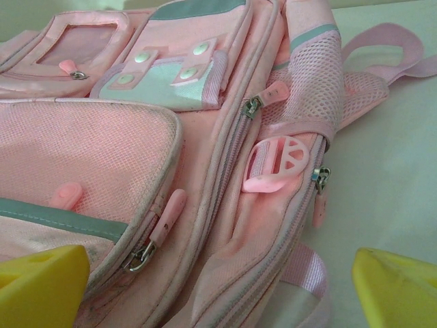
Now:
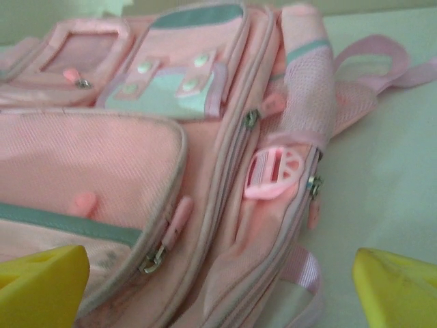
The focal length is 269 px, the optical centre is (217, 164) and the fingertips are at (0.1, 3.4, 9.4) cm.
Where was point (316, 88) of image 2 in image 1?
[322, 73]
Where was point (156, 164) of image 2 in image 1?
[147, 154]
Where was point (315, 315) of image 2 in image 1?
[321, 322]
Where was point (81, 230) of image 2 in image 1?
[61, 223]
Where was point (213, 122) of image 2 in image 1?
[211, 111]
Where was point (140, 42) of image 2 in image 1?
[138, 33]
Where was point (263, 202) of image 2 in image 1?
[263, 195]
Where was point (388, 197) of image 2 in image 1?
[401, 194]
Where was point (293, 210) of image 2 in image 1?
[296, 203]
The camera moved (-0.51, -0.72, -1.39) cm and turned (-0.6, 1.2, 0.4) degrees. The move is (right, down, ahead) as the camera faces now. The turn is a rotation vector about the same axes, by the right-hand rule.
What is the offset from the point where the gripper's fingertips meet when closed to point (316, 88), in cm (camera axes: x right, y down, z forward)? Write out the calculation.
Match in image 1: (322, 73)
Lens distortion: small
Corrected for the turn = (322, 73) rotated by (0.6, -1.2, -0.4) degrees = (315, 70)
Disparity in y = 70 - 88 = -18 px
Pixels from centre = 70 - 164 = -94 px
Depth = (focal length × move down - pixels from centre × move ahead) / disparity = (269 × (-0.72) - (-94) × (-1.39)) / (-18) = (-193.68 - 130.66) / (-18) = -324.34 / (-18) = 18.0 cm
Right of the camera = (x - centre x) × depth / focal length = (316 - 217) × 18.0 / 269 = 6.6 cm
Down from the camera = (y - centre y) × depth / focal length = (88 - 164) × 18.0 / 269 = -5.1 cm
From the fingertips = (right, down, depth) - fingertips = (6.6, -5.1, 18.0) - (0.1, 3.4, 9.4) = (6.5, -8.5, 8.6) cm
Would closing now pinch that exact spot? no
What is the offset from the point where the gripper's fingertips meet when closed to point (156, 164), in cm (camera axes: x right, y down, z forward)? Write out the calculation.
Match in image 1: (147, 154)
Lens distortion: small
Corrected for the turn = (147, 154) rotated by (0.6, -1.2, -0.4) degrees = (141, 152)
Disparity in x = 141 - 156 = -15 px
Pixels from centre = 141 - 217 = -76 px
Depth = (focal length × move right - pixels from centre × move ahead) / disparity = (269 × (-0.51) - (-76) × (-1.39)) / (-15) = (-137.19 - 105.64) / (-15) = -242.83 / (-15) = 16.2 cm
Right of the camera = (x - centre x) × depth / focal length = (156 - 217) × 16.2 / 269 = -3.7 cm
Down from the camera = (y - centre y) × depth / focal length = (164 - 164) × 16.2 / 269 = 0.0 cm
From the fingertips = (right, down, depth) - fingertips = (-3.7, 0.0, 16.2) - (0.1, 3.4, 9.4) = (-3.8, -3.4, 6.8) cm
Would closing now pinch that exact spot? no
